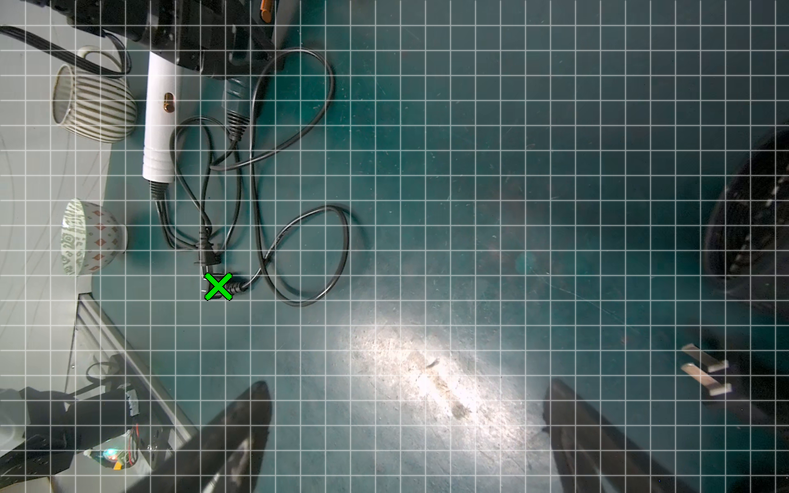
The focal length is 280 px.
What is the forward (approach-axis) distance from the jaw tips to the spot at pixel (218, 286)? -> Estimated 20.6 centimetres.
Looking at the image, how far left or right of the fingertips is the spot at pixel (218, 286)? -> Just about 22.0 centimetres to the left.
